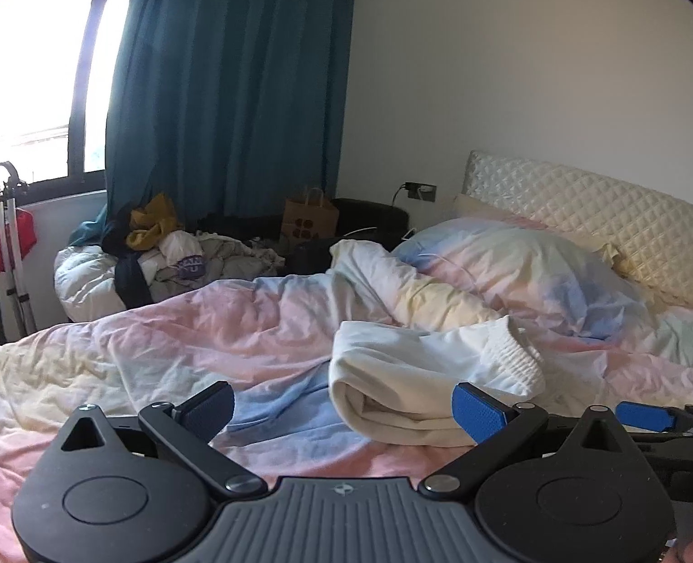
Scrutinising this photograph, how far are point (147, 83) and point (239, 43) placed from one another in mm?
569

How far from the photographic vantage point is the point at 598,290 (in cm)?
74.9

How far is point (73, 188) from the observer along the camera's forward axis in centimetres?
124.2

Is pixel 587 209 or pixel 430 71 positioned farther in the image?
pixel 430 71

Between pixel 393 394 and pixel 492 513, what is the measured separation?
44.7 cm

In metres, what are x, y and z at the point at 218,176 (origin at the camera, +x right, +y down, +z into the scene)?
(-0.685, -0.575, 1.680)

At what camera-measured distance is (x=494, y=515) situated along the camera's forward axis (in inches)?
1.82

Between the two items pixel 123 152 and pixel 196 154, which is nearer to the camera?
pixel 123 152

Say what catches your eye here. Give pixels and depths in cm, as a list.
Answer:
- pastel duvet (205, 333): 62.6 cm
- elastic waistband (516, 360): 47.0 cm
- teal curtain (232, 101): 157.7 cm

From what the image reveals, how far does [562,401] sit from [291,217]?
1592 millimetres

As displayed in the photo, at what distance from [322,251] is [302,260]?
3.86 inches

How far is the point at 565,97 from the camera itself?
3.507 feet

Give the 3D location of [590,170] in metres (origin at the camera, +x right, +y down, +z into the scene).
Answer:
(0.983, -0.466, 1.057)

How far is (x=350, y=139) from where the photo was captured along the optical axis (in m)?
2.078

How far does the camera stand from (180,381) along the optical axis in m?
0.494

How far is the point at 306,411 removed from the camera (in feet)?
1.580

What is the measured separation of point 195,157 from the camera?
1544 mm

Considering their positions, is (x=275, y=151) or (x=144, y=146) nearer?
(x=144, y=146)
